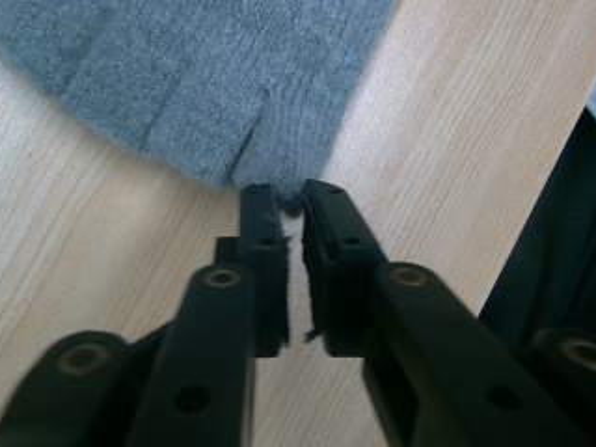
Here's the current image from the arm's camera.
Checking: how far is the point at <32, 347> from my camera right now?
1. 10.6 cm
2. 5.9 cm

1. 10.6 cm

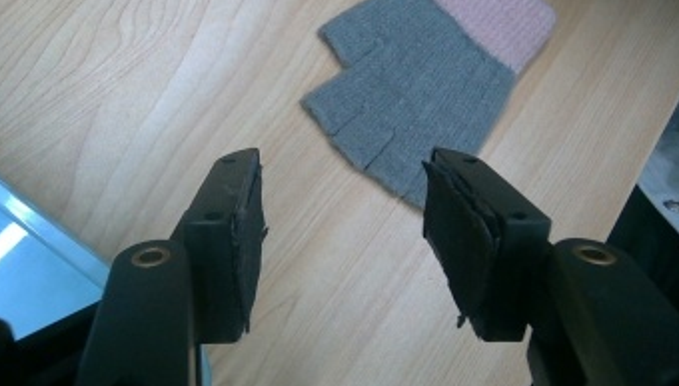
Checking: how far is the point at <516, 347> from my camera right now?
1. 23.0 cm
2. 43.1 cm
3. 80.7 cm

1. 23.0 cm

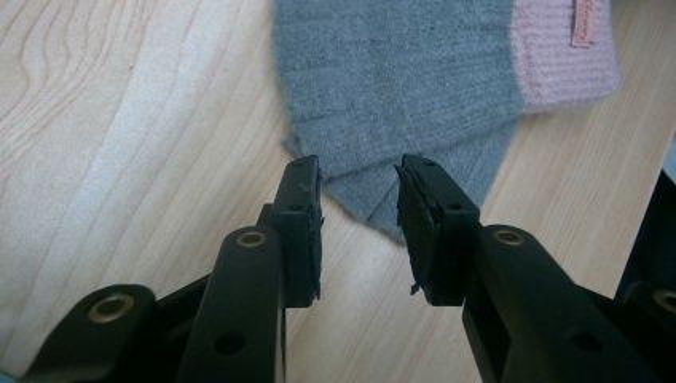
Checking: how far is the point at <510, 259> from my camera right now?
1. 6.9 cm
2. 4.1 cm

1. 6.9 cm

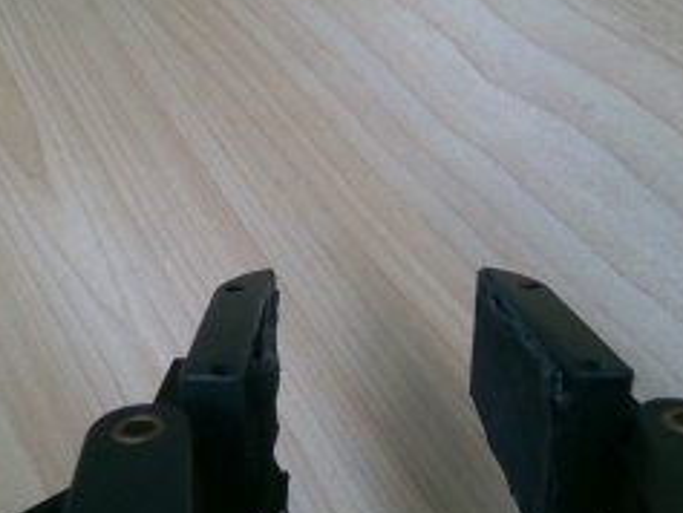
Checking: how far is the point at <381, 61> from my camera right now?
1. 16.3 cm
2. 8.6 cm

1. 16.3 cm

